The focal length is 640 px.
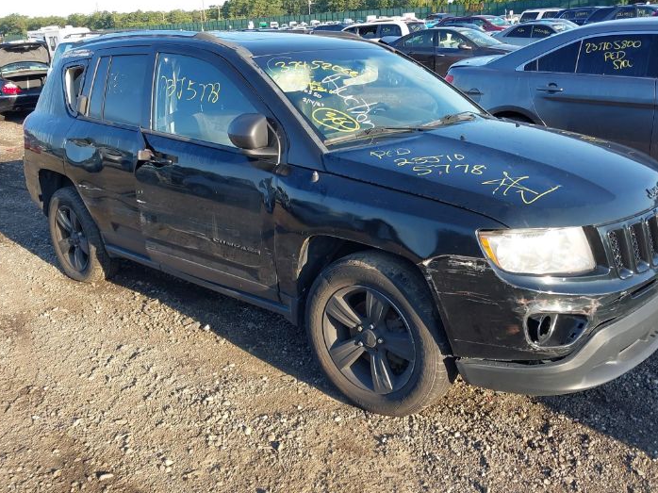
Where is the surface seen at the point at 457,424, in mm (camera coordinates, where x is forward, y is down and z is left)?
(3144, 872, -630)

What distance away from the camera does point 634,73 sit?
230 inches

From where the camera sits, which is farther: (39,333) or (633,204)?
(39,333)

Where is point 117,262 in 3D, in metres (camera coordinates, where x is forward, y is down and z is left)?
(5.04, 0.13, 1.68)

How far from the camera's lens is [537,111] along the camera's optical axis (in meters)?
6.37

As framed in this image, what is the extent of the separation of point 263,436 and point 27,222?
195 inches

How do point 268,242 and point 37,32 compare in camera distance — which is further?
point 37,32

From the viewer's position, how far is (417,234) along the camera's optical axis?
278 cm

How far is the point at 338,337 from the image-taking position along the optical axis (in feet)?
10.7

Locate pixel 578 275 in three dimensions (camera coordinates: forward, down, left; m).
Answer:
(2.62, 0.12, -1.02)

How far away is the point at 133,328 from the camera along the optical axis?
14.3ft

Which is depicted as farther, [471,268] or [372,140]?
[372,140]

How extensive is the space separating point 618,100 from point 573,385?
404 cm

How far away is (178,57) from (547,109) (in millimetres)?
3897

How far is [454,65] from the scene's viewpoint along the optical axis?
7.46 metres

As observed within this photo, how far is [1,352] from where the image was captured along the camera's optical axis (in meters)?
4.12

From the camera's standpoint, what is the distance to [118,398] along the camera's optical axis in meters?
3.54

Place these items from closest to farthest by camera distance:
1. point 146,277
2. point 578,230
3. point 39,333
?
point 578,230 < point 39,333 < point 146,277

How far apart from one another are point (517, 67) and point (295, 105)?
156 inches

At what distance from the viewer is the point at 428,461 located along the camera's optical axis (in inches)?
115

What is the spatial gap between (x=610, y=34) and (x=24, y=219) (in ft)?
21.0

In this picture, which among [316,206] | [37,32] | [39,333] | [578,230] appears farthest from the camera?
[37,32]

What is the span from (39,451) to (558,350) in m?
2.48
